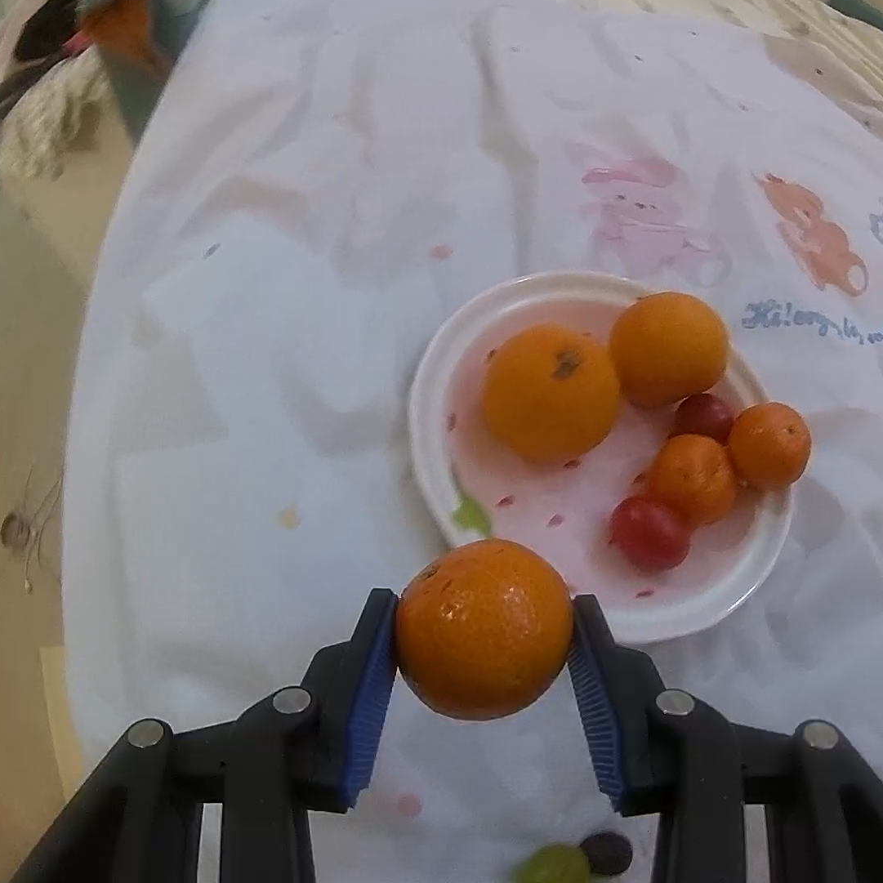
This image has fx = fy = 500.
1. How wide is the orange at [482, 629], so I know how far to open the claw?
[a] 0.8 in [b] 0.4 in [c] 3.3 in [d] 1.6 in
d
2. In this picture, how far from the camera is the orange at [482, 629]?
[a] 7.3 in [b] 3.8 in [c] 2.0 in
b
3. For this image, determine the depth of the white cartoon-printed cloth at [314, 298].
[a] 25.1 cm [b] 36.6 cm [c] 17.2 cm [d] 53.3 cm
a
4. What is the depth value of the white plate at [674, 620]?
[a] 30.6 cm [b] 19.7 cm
b
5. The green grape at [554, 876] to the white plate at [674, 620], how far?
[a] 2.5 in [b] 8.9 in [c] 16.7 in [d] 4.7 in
d
